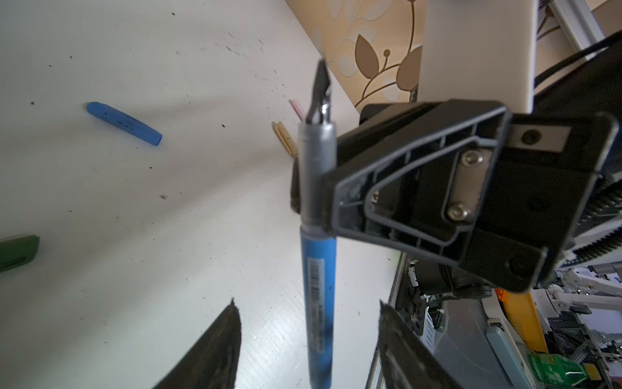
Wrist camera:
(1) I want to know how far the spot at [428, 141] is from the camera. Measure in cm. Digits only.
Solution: 7.2
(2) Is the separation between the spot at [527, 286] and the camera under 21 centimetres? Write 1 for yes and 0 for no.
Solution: 1
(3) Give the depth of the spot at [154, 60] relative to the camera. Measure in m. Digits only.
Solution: 0.265
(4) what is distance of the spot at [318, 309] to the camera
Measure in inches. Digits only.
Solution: 3.0
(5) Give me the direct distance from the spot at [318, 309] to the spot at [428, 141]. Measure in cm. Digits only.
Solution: 6.5
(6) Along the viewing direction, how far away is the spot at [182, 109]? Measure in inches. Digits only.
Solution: 10.4
